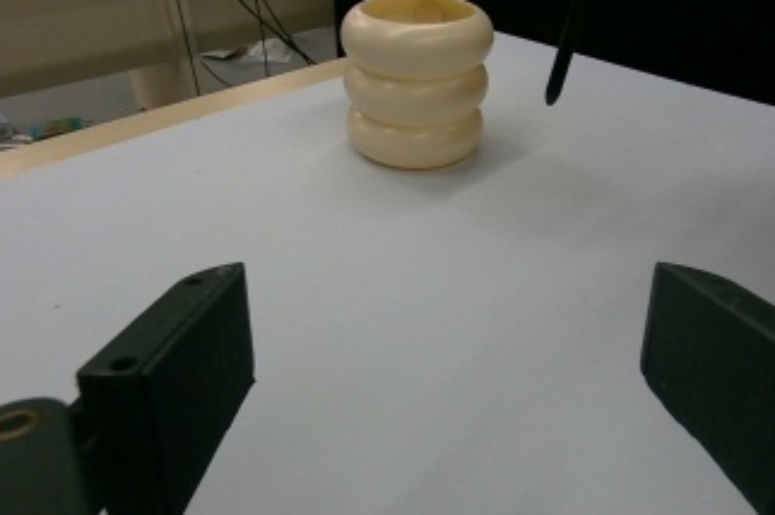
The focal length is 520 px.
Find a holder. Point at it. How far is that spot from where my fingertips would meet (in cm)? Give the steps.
Where the fingertips would meet: pixel (451, 289), depth: about 11.4 cm
Holder: pixel (417, 80), depth: about 33.2 cm
Ahead = object depth - fingertip depth = 33.2 - 11.4 = 21.8 cm
Right of the fingertips: about -0.3 cm
Down from the fingertips: about -11.8 cm
Total distance = sqrt(ahead^2 + right^2 + down^2) = sqrt(21.8^2 + (-0.3)^2 + (-11.8)^2) = 24.8 cm
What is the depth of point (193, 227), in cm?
31.6
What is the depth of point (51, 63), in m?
1.31
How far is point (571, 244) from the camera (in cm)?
31.1
